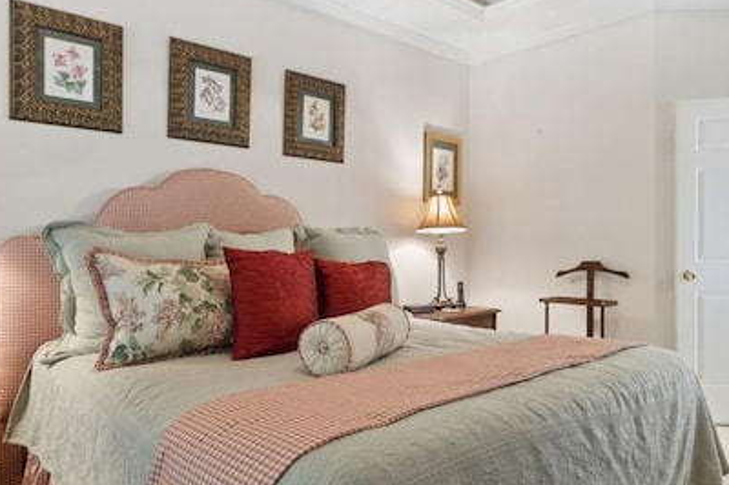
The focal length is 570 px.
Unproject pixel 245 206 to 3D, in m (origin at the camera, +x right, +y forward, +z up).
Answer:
(-0.64, 3.10, 0.19)

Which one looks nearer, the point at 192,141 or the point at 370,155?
the point at 192,141

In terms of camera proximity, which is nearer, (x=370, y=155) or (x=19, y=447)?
(x=19, y=447)

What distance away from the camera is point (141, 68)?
9.33 feet

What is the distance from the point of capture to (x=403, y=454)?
1.07 meters

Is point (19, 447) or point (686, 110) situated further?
point (686, 110)

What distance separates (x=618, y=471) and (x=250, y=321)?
4.15 ft

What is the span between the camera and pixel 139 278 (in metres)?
1.99

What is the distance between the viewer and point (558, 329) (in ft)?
13.3

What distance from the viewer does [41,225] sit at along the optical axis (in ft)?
8.30

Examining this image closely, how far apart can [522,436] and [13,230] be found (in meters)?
2.24

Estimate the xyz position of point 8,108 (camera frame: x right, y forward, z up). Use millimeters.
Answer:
(-1493, 2471, 558)

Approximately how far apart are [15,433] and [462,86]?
12.2 ft

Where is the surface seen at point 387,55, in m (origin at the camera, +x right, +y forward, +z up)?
(0.16, 3.96, 1.28)

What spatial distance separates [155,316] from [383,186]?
2.25 meters

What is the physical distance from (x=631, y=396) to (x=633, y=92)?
2682mm

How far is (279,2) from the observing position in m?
3.36

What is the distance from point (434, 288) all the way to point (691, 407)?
2484 millimetres

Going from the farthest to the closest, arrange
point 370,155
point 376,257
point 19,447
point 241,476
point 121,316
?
point 370,155
point 376,257
point 19,447
point 121,316
point 241,476

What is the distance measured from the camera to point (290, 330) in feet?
6.84

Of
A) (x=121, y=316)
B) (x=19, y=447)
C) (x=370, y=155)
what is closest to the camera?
(x=121, y=316)

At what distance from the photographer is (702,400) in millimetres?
1979

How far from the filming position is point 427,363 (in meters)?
1.81
